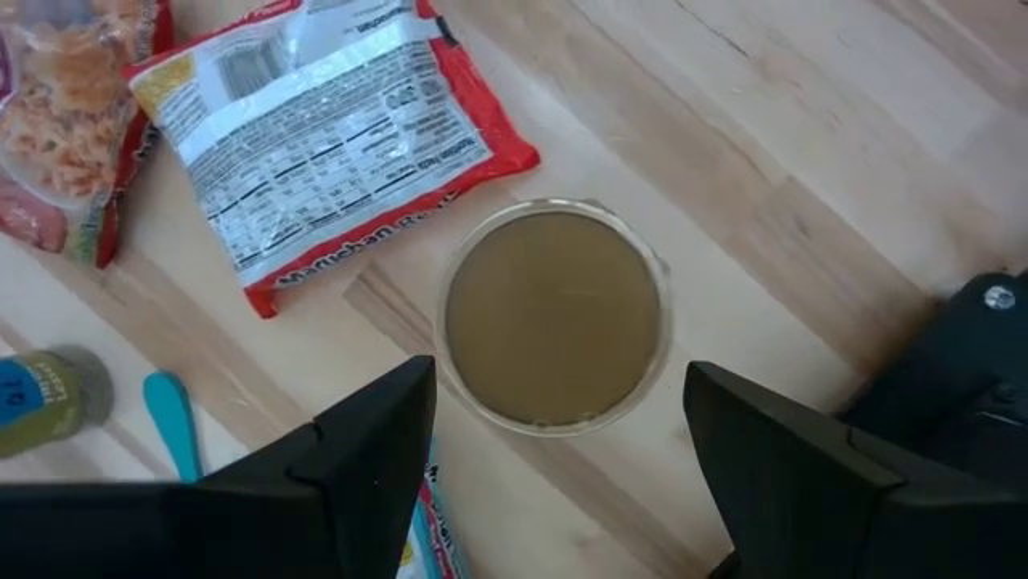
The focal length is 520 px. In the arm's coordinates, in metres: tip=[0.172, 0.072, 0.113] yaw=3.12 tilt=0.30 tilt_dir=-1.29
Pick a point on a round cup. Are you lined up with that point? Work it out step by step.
Round cup: pixel (554, 316)
Where the gripper would land: (564, 364)
Error right in the picture: about -0.003 m
Error up in the picture: about 0.011 m
Picture right, in the arm's axes = (cos(yaw), sin(yaw)) = (cos(3.12), sin(3.12)) = (-1.000, 0.022)
Picture up, in the arm's axes = (-sin(yaw), cos(yaw)) = (-0.022, -1.000)
Move = error right * picture right + error up * picture up = -0.003 * (-1.000, 0.022) + 0.011 * (-0.022, -1.000) = (0.003, -0.011) m
New position = tip + move = (0.172, 0.072) + (0.003, -0.011) = (0.175, 0.061) m
Distance to move = sqrt(0.003^2 + (-0.011)^2) = 0.011 m
Lined up (within 0.02 m)? 0.011 < 0.02, so yes
